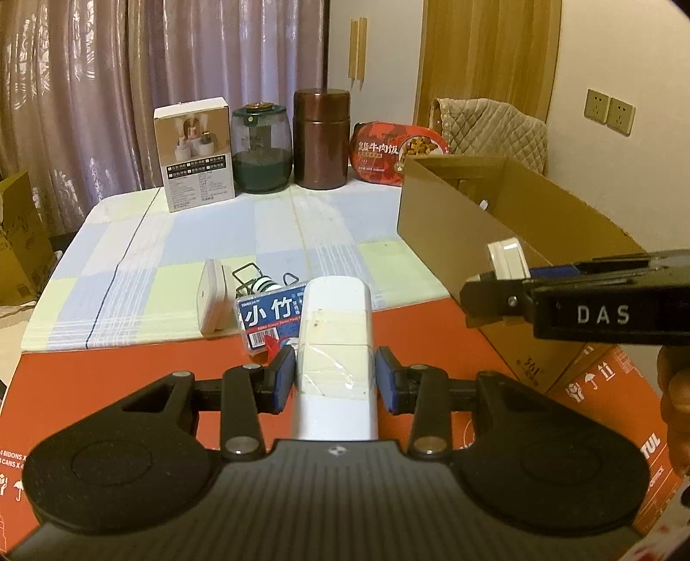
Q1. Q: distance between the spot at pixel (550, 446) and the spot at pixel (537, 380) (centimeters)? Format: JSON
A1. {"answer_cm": 26.4}

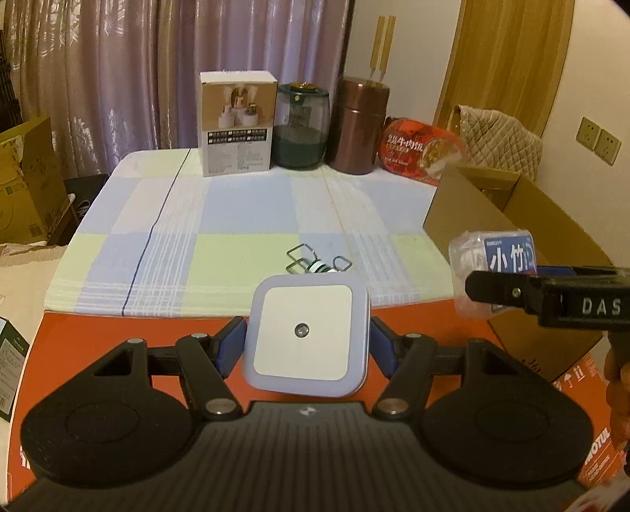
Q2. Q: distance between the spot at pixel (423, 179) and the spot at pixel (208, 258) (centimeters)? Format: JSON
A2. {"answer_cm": 49.4}

